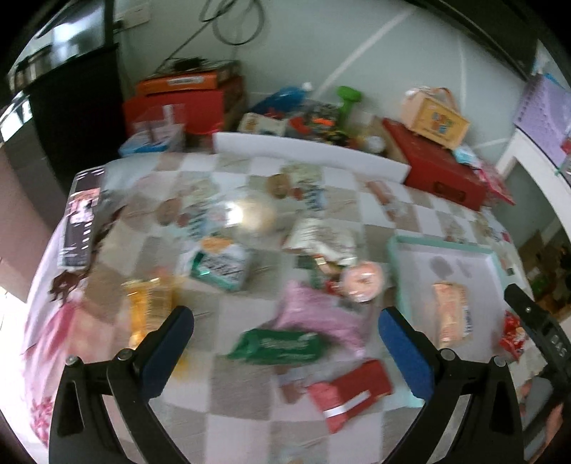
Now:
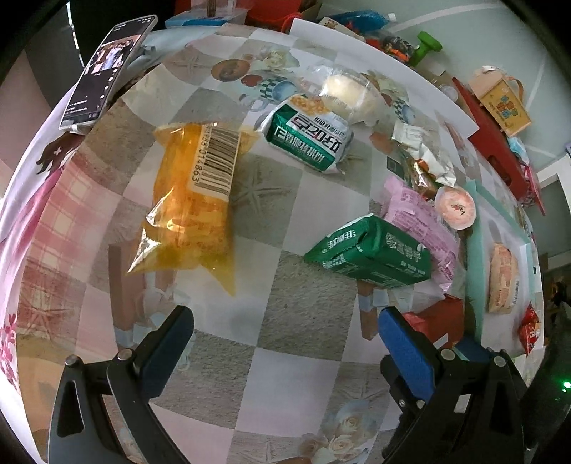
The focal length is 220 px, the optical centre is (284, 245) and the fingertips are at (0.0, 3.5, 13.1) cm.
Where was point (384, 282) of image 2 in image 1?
[293, 363]
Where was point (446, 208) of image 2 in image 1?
[352, 285]
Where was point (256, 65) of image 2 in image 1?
[186, 202]
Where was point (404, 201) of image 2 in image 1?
[293, 302]
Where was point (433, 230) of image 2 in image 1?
[324, 316]
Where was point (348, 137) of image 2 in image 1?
[250, 260]
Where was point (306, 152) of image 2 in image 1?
[219, 283]
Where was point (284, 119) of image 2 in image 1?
[197, 265]
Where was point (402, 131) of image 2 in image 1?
[295, 234]
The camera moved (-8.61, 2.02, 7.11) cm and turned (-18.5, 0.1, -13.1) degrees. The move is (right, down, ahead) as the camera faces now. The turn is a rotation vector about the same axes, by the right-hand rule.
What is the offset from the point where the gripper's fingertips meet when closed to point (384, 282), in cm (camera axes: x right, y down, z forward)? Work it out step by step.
Match in image 1: (293, 363)
Lens distortion: too large to triangulate
Depth ~ 14.6 cm
Right of the camera ~ 7.3 cm
Down from the camera ~ 2.7 cm
From the fingertips = (right, down, depth) - fingertips = (7.3, 2.7, 14.6) - (0.0, 3.5, 13.1) = (7.3, -0.8, 1.5) cm
Is that point where the fingertips would close? no
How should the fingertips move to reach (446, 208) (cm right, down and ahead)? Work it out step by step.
Match in image 1: (352, 285)
Lens distortion: too large to triangulate
Depth ~ 16.9 cm
Right of the camera ~ 15.8 cm
Down from the camera ~ -3.6 cm
From the fingertips = (right, down, depth) - fingertips = (15.8, -3.6, 16.9) - (0.0, 3.5, 13.1) = (15.8, -7.1, 3.8) cm
Is that point where the fingertips would close? no
